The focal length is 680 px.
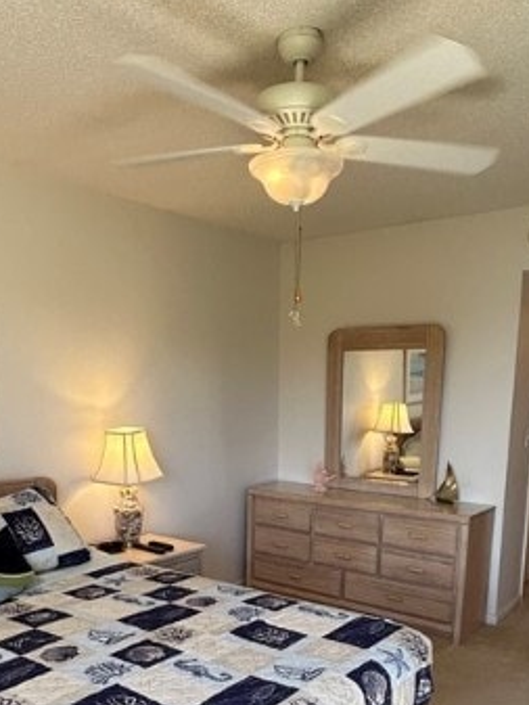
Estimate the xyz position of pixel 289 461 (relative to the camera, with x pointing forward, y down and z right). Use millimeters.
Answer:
(5022, 847, 189)

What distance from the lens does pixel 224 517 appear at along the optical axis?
4542mm

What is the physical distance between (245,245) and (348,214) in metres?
0.81

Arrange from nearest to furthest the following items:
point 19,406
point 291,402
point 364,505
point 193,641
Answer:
point 193,641 → point 19,406 → point 364,505 → point 291,402

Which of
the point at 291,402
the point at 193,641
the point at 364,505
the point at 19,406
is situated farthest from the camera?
the point at 291,402

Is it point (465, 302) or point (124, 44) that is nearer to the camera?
point (124, 44)

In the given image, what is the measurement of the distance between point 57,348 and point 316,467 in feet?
6.60

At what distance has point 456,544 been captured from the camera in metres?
3.70

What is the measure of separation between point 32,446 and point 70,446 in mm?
222

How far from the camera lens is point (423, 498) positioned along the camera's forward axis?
14.0 ft

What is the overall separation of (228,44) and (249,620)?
1.84 meters

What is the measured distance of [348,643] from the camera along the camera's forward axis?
2069mm

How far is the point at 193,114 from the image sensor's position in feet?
9.26

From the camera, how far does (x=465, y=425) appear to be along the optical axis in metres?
4.24

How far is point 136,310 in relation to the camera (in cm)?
404

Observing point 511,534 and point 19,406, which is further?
point 511,534

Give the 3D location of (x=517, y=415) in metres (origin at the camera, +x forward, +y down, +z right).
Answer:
(4.21, 0.42, 1.55)

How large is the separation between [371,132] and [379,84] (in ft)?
3.99

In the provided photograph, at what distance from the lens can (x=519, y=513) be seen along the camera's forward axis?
437 cm

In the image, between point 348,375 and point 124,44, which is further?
point 348,375

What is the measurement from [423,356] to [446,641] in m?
1.75

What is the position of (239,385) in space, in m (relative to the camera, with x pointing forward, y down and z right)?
(4.72, 0.28, -0.17)

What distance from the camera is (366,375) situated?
463 cm
